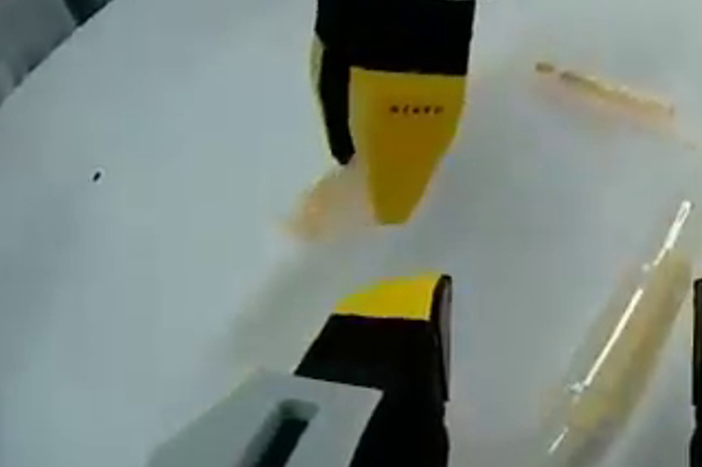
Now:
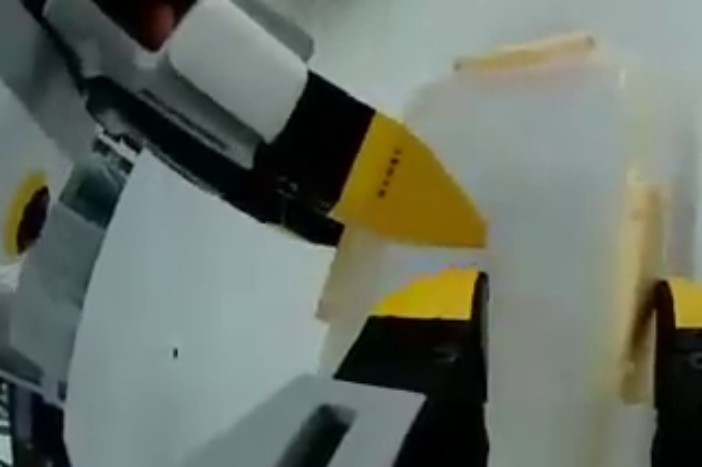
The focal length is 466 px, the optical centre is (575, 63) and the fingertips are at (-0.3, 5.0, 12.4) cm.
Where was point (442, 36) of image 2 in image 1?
[522, 27]
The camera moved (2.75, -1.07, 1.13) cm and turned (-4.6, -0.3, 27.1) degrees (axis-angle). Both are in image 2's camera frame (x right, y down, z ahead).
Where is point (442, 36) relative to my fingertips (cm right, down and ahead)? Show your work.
Same point in image 1: (522, 27)
Lens distortion: too large to triangulate
Estimated depth ~ 35.4 cm
Right of the camera ~ -10.5 cm
Down from the camera ~ -2.2 cm
Offset = (right, down, depth) - fingertips = (-10.5, -2.2, 35.4) - (-0.3, 5.0, 12.4) = (-10.2, -7.2, 23.0) cm
Between the fingers? no
